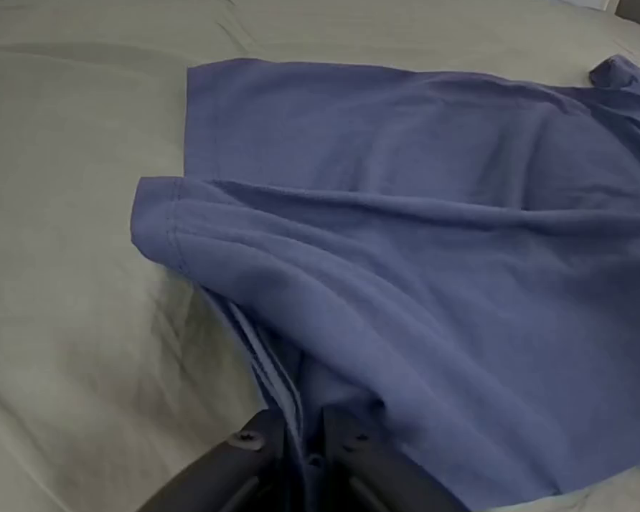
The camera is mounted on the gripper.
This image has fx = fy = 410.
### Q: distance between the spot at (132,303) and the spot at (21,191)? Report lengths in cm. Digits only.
11.8

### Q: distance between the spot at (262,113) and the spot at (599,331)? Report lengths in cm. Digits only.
24.3

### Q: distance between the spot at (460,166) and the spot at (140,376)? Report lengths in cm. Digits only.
21.9

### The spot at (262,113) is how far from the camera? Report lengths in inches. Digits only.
10.1

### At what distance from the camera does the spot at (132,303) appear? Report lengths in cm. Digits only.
16.9

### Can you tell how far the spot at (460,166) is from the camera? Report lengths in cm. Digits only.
25.0

